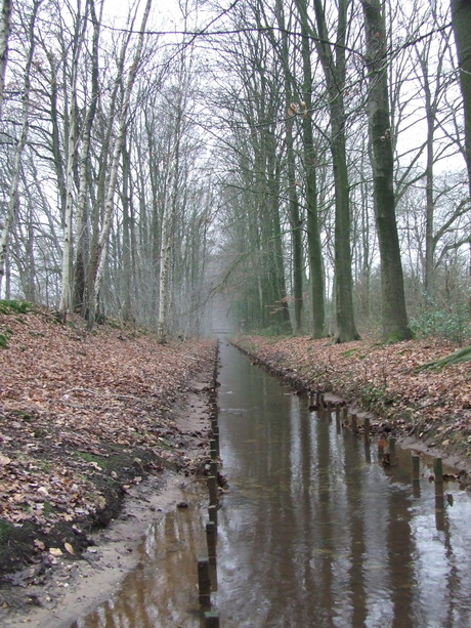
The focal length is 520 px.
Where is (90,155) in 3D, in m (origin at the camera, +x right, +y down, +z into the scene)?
(-7.18, -7.87, 25.88)

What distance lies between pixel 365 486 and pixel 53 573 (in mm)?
3877

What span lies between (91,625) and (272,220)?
85.1ft

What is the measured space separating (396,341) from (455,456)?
688cm

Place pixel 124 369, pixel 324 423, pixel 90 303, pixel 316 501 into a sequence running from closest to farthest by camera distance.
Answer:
pixel 316 501 < pixel 324 423 < pixel 124 369 < pixel 90 303

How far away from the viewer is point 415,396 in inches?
345

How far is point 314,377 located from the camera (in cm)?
1463

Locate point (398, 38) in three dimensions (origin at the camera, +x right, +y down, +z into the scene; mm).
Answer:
(2352, -3967, 7520)

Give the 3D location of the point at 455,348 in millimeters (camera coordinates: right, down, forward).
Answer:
(4627, 733, 11000)

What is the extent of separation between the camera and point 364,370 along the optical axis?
1172cm

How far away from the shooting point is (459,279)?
22234mm

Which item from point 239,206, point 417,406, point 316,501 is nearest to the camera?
point 316,501

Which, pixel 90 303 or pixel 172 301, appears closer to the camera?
pixel 90 303

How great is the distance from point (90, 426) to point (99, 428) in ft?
0.43

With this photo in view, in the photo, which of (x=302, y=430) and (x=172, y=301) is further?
(x=172, y=301)

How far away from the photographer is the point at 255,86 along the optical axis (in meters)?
20.5

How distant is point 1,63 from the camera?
960cm

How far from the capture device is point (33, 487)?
4.86 m

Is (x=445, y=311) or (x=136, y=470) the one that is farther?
(x=445, y=311)

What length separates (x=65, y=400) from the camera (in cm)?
859

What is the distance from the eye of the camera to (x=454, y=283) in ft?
63.0

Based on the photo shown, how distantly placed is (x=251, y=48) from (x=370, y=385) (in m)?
11.2

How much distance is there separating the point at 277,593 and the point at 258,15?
14.9 m
